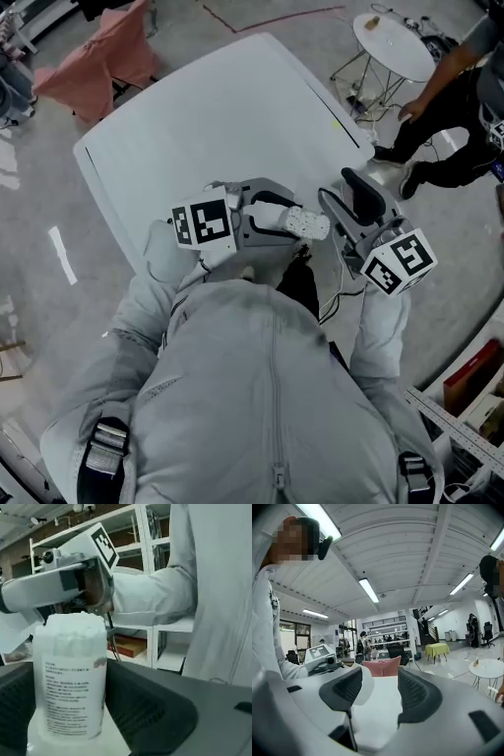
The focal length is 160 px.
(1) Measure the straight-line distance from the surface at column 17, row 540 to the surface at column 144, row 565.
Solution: about 4.14 meters
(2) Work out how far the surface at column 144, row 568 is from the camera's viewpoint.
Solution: about 1.65 meters
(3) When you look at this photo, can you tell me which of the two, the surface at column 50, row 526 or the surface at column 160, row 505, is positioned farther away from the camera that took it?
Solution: the surface at column 50, row 526
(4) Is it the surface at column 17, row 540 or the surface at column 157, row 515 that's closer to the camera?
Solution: the surface at column 157, row 515
